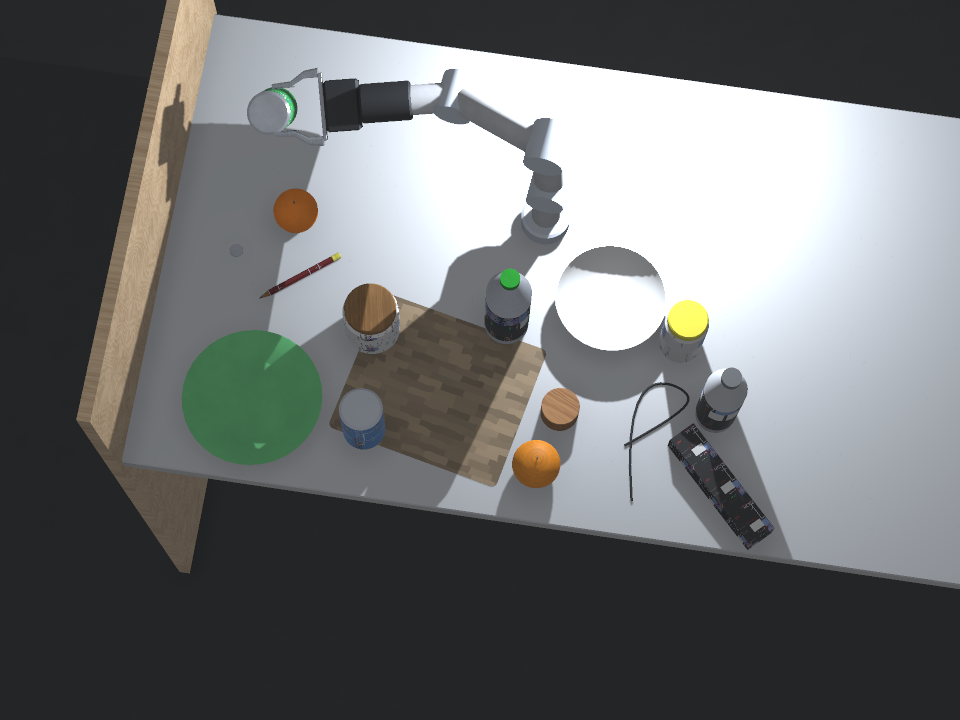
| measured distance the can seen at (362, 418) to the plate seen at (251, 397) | 0.23 m |
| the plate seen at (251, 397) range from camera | 3.10 m |
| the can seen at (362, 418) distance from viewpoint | 2.97 m |
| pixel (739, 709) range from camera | 3.81 m |
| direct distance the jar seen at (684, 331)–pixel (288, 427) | 0.63 m |
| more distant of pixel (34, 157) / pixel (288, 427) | pixel (34, 157) |
